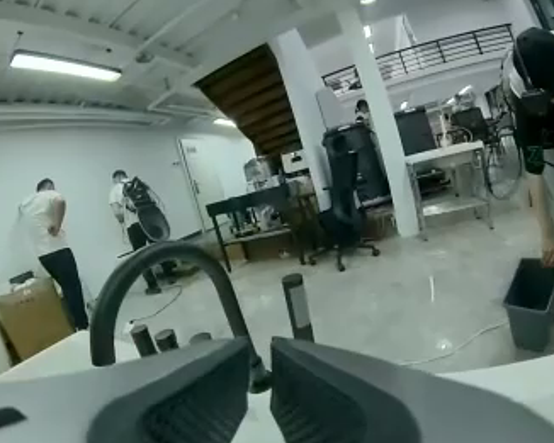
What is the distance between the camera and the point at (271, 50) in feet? 10.6 ft
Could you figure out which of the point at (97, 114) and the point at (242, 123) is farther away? the point at (242, 123)
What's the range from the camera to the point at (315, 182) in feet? 10.4 ft
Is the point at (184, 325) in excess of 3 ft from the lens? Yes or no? yes
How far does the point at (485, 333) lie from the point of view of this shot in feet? 3.4 ft
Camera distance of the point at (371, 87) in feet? 7.9 ft
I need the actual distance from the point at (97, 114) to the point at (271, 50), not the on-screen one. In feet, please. 8.6 ft
